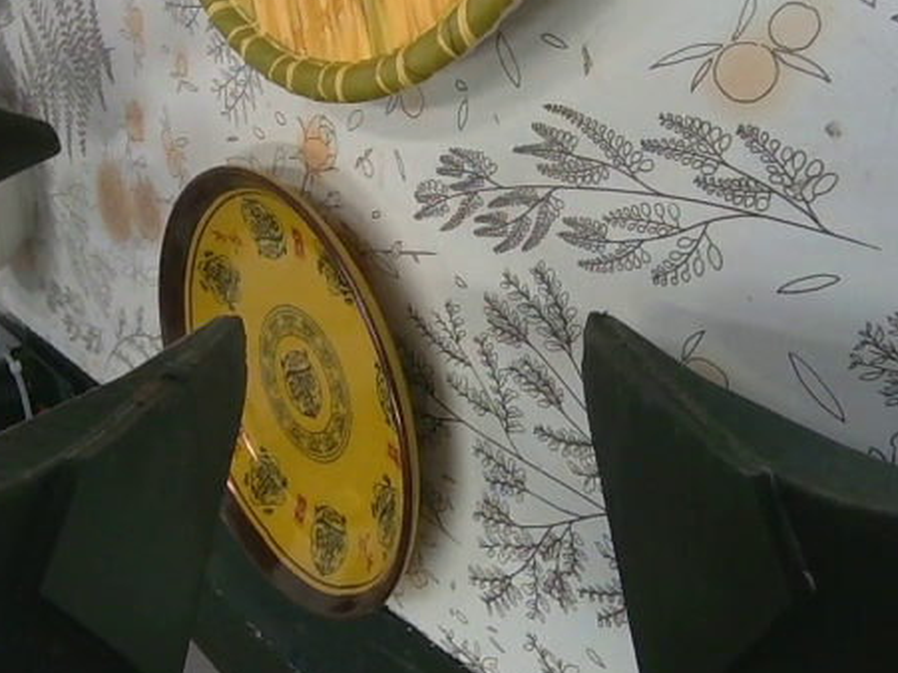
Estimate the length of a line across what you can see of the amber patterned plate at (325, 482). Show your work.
Actual size ≈ 14.3 cm
Edges: (218, 168), (371, 608)
Apparent size = √((371 - 218)² + (608 - 168)²) = 466 px
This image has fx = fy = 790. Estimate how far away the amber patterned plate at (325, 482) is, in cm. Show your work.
Depth = focal length · actual size / apparent size = 790 · 14.3 / 466 = 24.2 cm
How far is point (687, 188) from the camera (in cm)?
14.9
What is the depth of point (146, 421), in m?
0.096
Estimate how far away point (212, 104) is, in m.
0.284
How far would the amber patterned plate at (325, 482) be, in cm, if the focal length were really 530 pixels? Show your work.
Depth = focal length · actual size / apparent size = 530 · 14.3 / 466 = 16.3 cm
